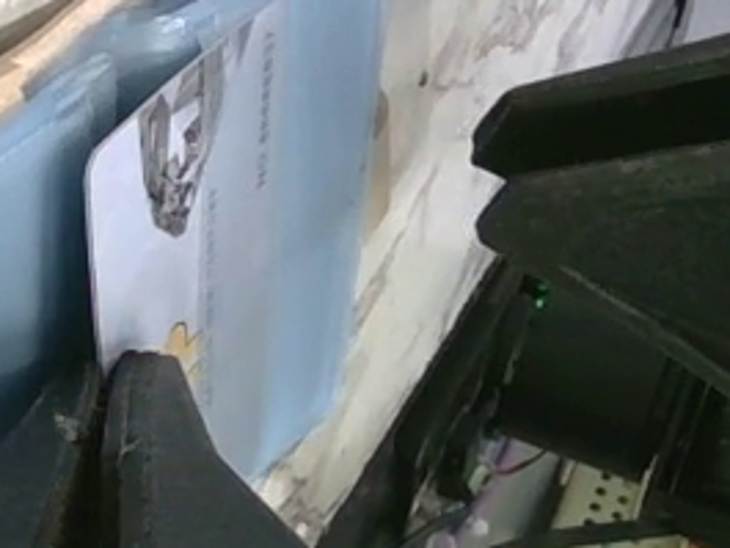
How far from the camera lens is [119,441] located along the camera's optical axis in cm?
10.8

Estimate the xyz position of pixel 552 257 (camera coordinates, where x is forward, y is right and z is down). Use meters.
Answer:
(0.191, 0.028, -0.003)

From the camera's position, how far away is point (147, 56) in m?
0.14

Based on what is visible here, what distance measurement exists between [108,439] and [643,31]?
1.877ft

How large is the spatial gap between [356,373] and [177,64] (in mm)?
176

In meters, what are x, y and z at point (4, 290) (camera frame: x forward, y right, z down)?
(0.126, -0.039, 0.002)

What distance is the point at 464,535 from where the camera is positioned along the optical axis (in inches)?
19.78

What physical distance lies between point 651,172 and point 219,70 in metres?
0.07

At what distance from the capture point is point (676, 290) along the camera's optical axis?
194 millimetres

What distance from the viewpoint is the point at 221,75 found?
15.7 cm

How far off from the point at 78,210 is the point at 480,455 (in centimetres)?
36.4

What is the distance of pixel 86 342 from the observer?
148 millimetres

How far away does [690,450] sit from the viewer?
42.4 cm

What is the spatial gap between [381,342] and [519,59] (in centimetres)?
10.5

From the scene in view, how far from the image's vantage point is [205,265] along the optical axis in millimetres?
167

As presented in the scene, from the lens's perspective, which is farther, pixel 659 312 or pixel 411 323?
pixel 411 323

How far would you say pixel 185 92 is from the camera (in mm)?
148

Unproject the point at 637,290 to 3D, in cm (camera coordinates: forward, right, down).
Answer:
(19.4, 4.1, 0.2)

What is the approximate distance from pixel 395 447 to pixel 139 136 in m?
0.27
